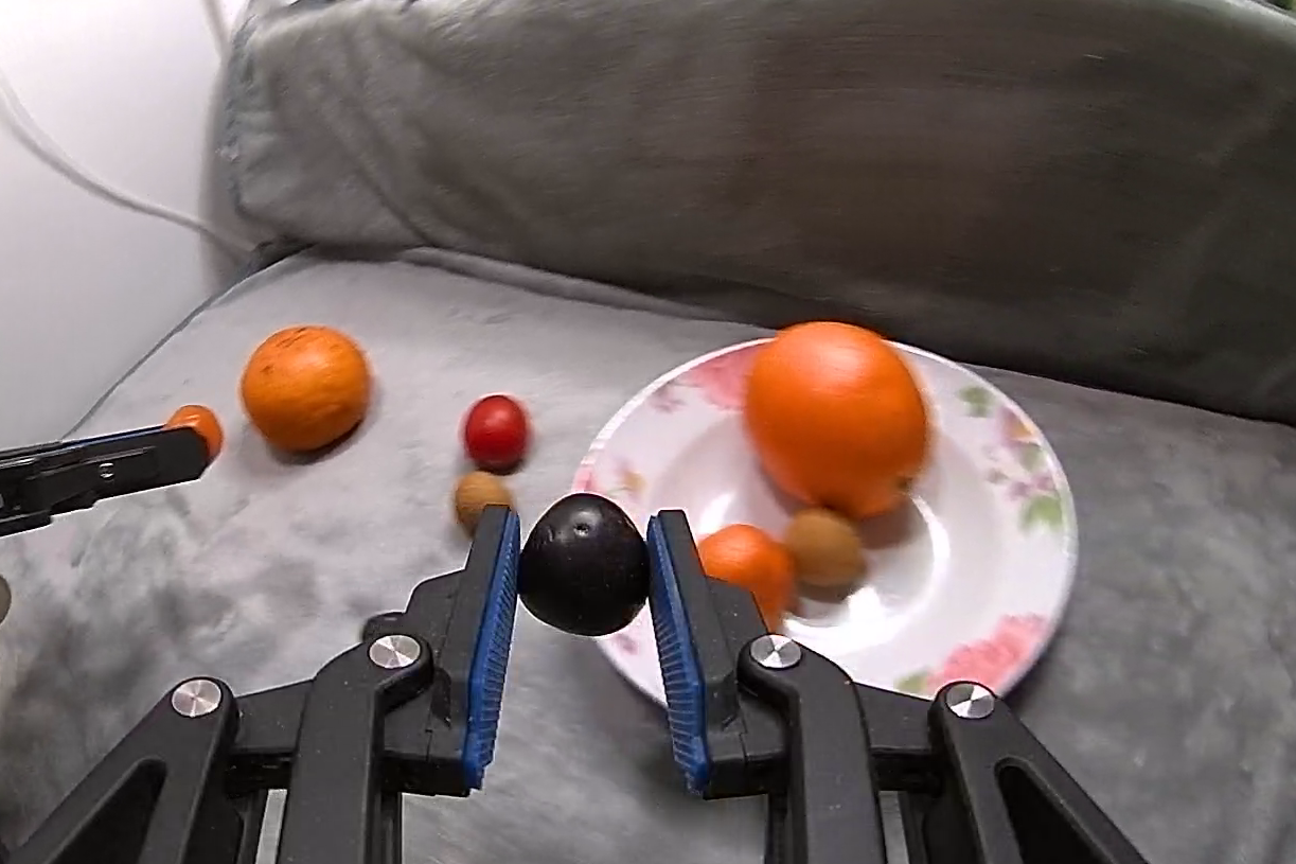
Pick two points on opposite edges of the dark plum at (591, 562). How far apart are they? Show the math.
Actual size ≈ 2.5 cm
Edge pixels: (545, 623), (627, 516)
Apparent size = sqrt((627 - 545)^2 + (623 - 516)^2) = 135 px
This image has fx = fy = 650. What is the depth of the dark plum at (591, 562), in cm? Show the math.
Distance from the camera = focal length * actual size / apparent size = 650 * 2.5 / 135 = 12.0 cm
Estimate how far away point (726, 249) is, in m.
0.32
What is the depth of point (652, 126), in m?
0.30
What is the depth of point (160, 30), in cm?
40.3
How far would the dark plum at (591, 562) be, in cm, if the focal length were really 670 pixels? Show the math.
Distance from the camera = focal length * actual size / apparent size = 670 * 2.5 / 135 = 12.4 cm
